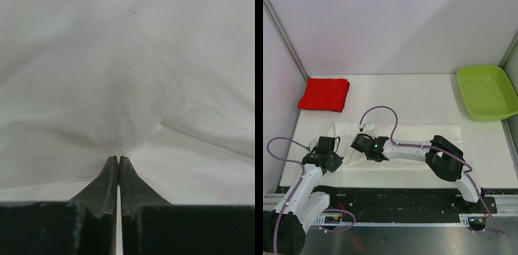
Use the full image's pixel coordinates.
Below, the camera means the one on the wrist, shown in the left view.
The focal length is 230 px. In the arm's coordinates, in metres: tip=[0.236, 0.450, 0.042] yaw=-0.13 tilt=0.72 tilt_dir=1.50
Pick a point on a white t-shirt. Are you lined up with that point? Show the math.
White t-shirt: at (47, 82)
Spot straight below the gripper: (120, 157)
Gap right in the image ≈ -0.047 m
Gap up in the image ≈ 0.052 m
Image right, in the arm's axes = (cos(yaw), sin(yaw)) = (cos(-0.13), sin(-0.13)) = (0.992, -0.130)
Image up, in the arm's axes = (-sin(yaw), cos(yaw)) = (0.130, 0.992)
Move = gap right * image right + gap up * image up = -0.047 * (0.992, -0.130) + 0.052 * (0.130, 0.992) = (-0.040, 0.058) m
Target = tip + move = (0.236, 0.450) + (-0.040, 0.058) = (0.196, 0.508) m
Distance to move = sqrt((-0.040)^2 + 0.058^2) = 0.070 m
Lined up (within 0.02 m)? 0.070 >= 0.02, so no
